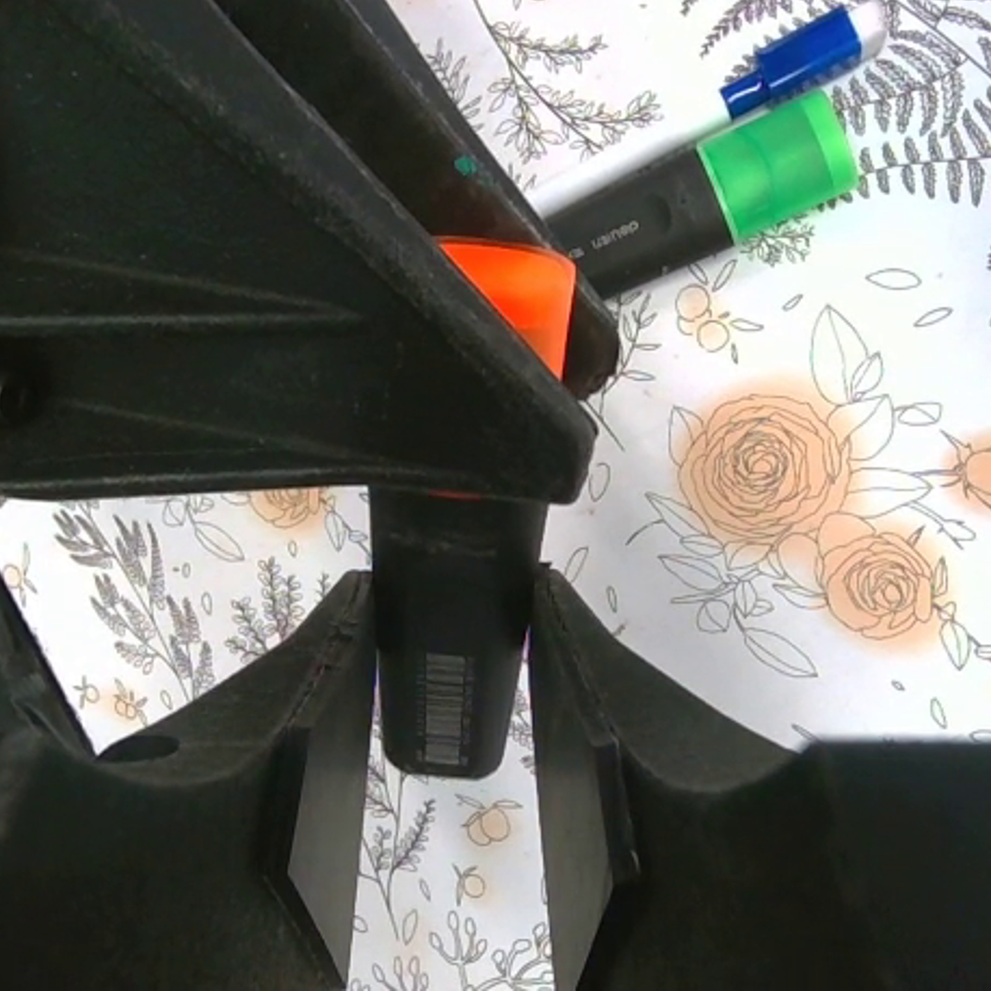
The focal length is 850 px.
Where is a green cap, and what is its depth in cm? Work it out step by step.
Location: (782, 163)
Endpoints: (759, 118), (801, 213)
Apparent size = sqrt((801 - 759)**2 + (213 - 118)**2) = 104 px
Actual size ~ 2.6 cm
Distance = focal length * actual size / apparent size = 850 * 2.6 / 104 = 21.2 cm
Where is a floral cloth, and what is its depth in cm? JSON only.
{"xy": [864, 513], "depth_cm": 21.7}
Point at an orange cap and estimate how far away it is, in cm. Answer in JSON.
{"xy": [529, 282], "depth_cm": 10.8}
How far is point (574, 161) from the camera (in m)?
0.238
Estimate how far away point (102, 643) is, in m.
0.290
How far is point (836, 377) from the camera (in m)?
0.218
